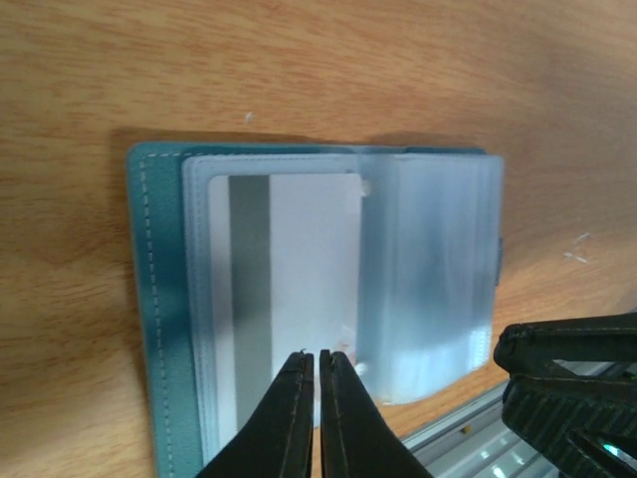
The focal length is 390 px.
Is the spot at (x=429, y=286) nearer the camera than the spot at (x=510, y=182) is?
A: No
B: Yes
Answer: B
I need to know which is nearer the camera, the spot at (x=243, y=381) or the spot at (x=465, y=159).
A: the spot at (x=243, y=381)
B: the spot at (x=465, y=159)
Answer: A
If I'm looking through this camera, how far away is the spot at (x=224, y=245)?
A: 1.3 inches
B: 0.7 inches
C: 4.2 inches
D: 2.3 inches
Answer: C
